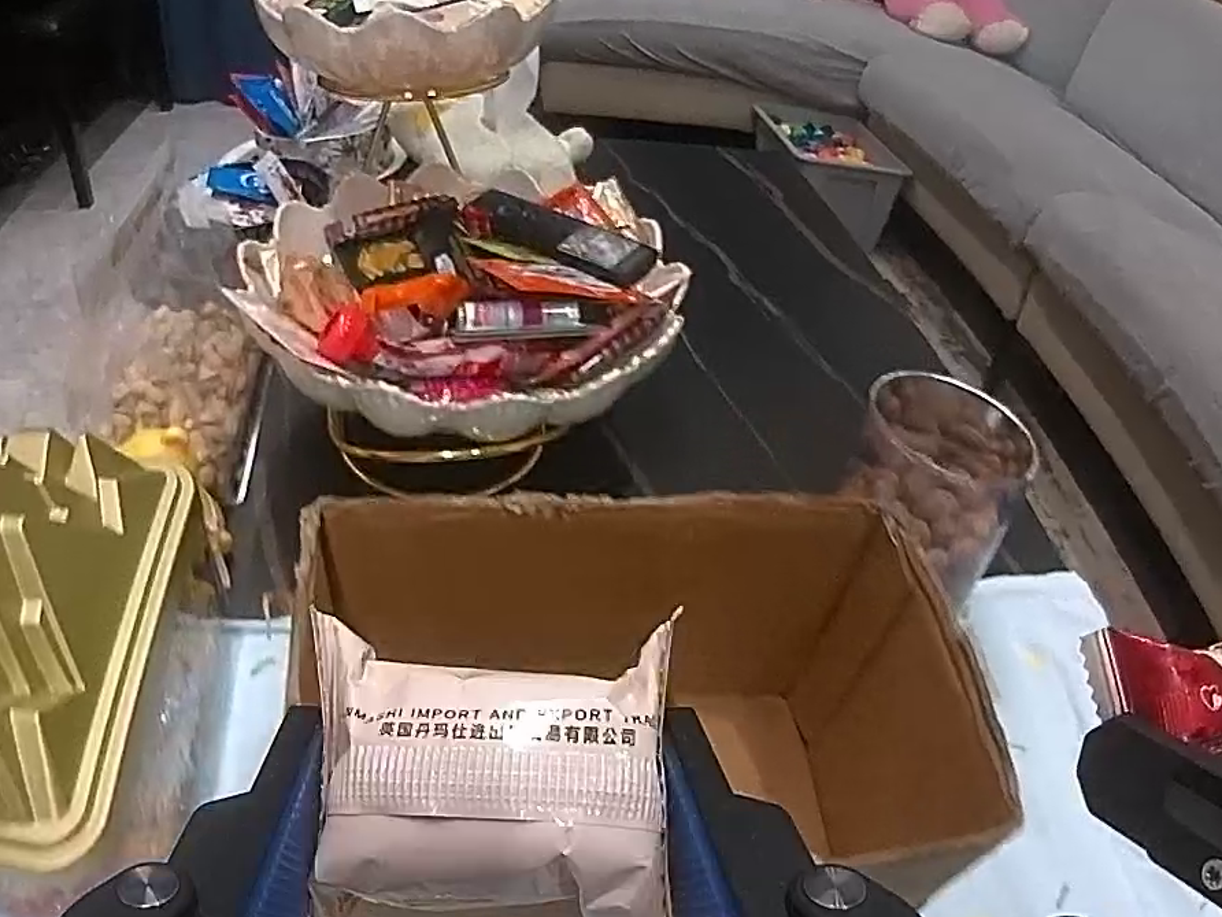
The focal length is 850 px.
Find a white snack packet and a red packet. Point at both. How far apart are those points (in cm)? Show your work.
White snack packet: pixel (471, 786), depth ≈ 9.6 cm
Red packet: pixel (1202, 681), depth ≈ 10.1 cm
Gap in the image plane ≈ 12.1 cm
Depth gap = 10.1 - 9.6 = 0.5 cm
Distance = √(gap in the image plane² + depth gap²) = √(12.1² + 0.5²) = 12.1 cm
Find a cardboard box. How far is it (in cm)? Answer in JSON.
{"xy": [829, 675], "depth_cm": 36.8}
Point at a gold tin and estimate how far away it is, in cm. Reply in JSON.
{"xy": [45, 551], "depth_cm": 28.9}
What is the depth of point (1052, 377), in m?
1.20
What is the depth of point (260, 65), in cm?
214.3
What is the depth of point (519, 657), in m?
0.37
